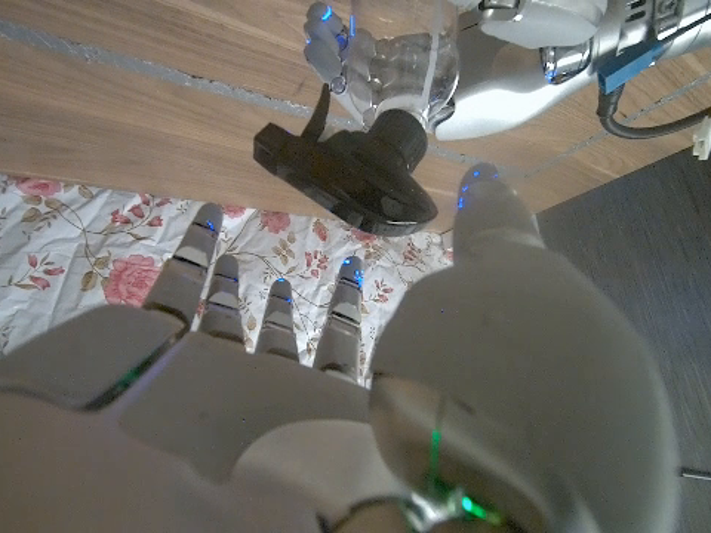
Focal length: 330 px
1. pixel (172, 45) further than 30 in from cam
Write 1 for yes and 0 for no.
0
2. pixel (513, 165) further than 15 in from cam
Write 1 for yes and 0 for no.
1
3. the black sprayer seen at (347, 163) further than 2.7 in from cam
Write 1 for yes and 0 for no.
1
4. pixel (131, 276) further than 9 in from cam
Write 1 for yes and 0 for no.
1
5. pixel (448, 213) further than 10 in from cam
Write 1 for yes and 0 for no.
1
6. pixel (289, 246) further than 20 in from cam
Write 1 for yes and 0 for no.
1
